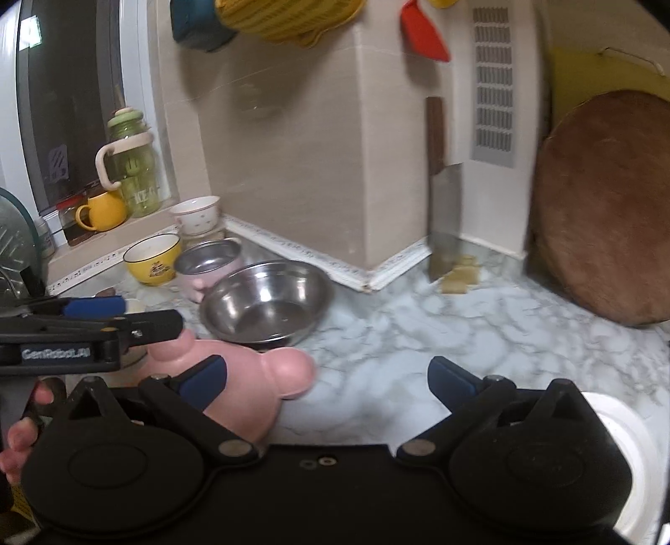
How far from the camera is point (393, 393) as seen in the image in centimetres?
33.5

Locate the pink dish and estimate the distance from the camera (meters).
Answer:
(251, 377), 0.350 meters

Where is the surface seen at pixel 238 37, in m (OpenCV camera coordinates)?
(-0.151, -0.412, 0.383)

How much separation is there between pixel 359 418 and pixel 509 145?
0.45 m

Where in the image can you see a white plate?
(629,440)

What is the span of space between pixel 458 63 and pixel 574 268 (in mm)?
388

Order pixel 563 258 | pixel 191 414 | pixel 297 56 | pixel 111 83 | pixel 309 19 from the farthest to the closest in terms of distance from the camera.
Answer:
pixel 111 83 > pixel 563 258 > pixel 297 56 > pixel 309 19 > pixel 191 414

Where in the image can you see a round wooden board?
(603, 209)

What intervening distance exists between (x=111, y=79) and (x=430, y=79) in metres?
0.71

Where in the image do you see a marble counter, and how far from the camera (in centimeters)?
[418,327], 42.8 centimeters

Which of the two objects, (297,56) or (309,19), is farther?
(297,56)

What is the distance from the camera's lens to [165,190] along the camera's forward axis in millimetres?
696

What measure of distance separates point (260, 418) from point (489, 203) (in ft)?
1.58

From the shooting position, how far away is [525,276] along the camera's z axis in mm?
514

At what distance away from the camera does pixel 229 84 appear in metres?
0.46

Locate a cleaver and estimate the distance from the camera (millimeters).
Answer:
(444, 217), 480 millimeters

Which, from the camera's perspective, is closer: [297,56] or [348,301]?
[297,56]

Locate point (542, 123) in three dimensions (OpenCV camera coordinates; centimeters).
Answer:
(33.5, -25.4, 35.8)

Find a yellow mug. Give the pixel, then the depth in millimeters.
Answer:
(104, 212), 537 millimeters

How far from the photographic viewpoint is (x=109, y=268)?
1.862ft

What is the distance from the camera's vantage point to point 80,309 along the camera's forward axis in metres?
0.19

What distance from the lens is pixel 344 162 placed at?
14.24 inches

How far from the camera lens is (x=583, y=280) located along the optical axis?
1.281 ft
